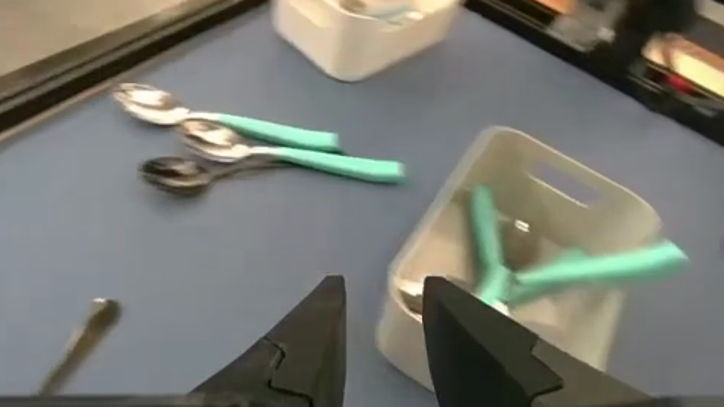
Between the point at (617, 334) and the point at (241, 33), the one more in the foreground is the point at (617, 334).
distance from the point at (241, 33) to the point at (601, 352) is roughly 44.8 cm
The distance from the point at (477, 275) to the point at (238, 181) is 20.7 cm.
